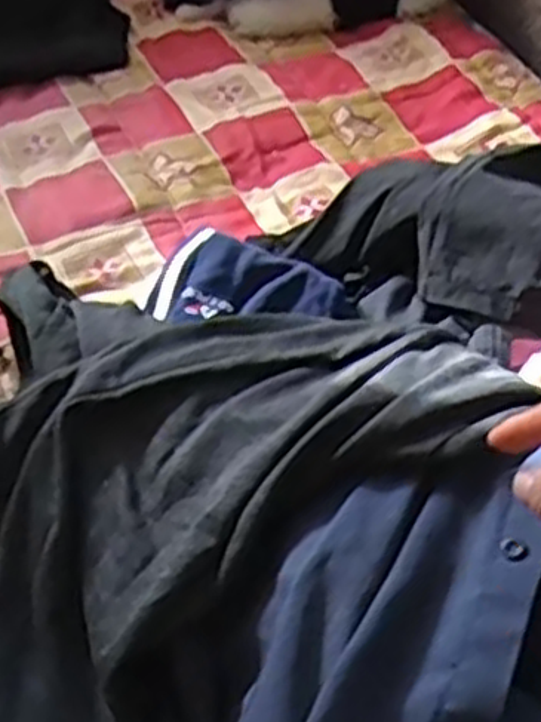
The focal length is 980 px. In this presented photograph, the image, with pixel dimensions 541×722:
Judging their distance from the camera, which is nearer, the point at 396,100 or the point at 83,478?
the point at 83,478

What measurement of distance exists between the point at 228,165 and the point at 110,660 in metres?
0.566

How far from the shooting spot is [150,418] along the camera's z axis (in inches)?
25.16

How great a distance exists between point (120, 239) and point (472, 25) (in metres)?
0.542

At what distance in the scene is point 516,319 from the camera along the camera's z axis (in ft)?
2.484

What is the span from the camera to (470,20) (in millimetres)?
1182

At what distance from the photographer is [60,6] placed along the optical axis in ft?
3.749

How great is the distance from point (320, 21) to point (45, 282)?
0.535m

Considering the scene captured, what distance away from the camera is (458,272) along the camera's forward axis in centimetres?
77.0

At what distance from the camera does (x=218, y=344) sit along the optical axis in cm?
67.2

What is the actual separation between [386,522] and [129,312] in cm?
29.9

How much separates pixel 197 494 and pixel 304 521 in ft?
0.242

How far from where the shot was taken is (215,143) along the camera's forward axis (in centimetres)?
98.1

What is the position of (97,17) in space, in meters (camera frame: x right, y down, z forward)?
(-0.190, -0.376, 1.139)

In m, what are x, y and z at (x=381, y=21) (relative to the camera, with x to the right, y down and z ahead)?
(0.126, -0.379, 1.146)

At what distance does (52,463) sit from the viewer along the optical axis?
618 millimetres

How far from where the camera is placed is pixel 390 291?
797 mm

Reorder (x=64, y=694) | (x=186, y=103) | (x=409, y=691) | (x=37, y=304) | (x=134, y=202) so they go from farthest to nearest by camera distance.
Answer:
(x=186, y=103) → (x=134, y=202) → (x=37, y=304) → (x=64, y=694) → (x=409, y=691)

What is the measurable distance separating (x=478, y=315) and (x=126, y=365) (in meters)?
0.279

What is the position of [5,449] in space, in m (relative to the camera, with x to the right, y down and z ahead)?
(-0.175, 0.059, 0.651)

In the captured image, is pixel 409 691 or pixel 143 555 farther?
pixel 143 555

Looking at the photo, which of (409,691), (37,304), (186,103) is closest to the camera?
(409,691)

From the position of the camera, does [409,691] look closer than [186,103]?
Yes
